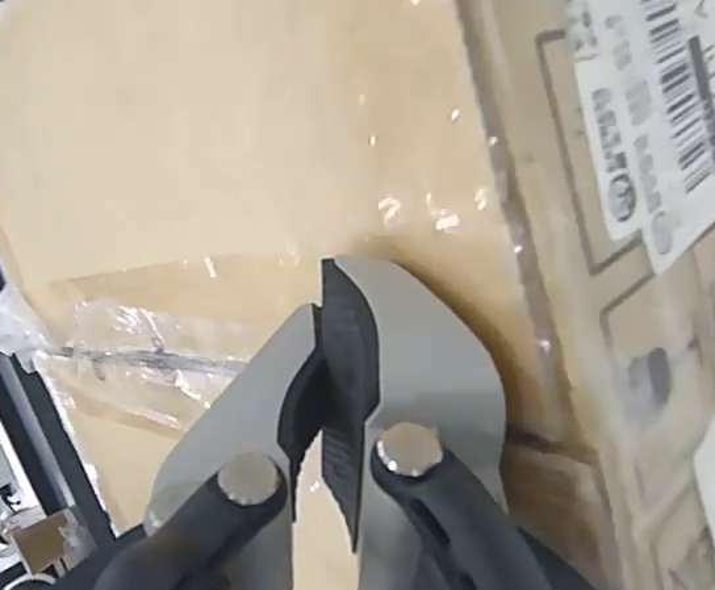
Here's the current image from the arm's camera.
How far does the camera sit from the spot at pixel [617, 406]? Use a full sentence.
The range from the camera to the spot at pixel [617, 406] is 11.0 centimeters.
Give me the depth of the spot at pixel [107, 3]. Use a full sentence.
Along the camera's viewing axis, the spot at pixel [107, 3] is 15.6 centimeters out.
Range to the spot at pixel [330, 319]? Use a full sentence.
The photo places the spot at pixel [330, 319] at a depth of 10.7 centimeters.
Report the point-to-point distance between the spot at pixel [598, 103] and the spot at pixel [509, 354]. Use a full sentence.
Measured in 3D, the distance from the spot at pixel [598, 103] to the spot at pixel [509, 354] is 4.6 centimeters.
